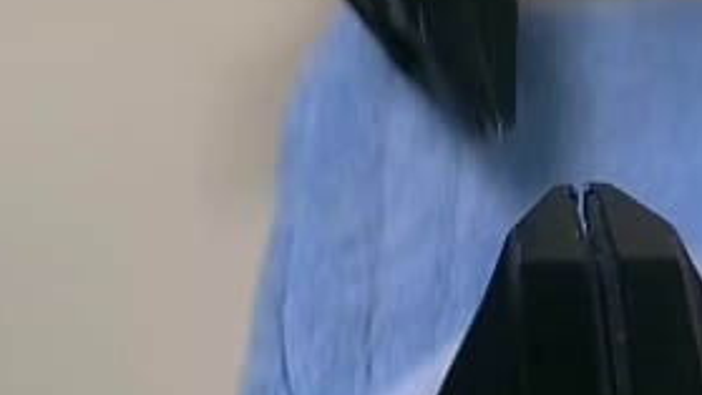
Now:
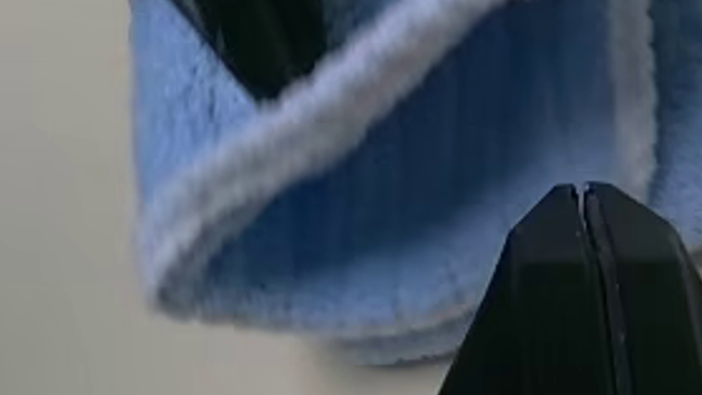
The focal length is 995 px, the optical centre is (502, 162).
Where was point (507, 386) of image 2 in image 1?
on the gripper
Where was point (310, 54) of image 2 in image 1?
moved
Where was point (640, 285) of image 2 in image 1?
on the gripper
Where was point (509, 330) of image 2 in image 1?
on the gripper
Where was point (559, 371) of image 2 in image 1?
on the gripper
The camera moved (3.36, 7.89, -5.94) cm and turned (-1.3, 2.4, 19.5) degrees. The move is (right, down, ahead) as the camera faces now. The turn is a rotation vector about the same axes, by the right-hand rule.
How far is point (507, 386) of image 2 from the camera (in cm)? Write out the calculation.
Same point in image 1: it moves with the camera, so can't triangulate
Depth ~ 9.3 cm
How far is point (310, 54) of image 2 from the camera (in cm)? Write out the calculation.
Same point in image 1: it moved, so can't triangulate
Depth ~ 18.3 cm
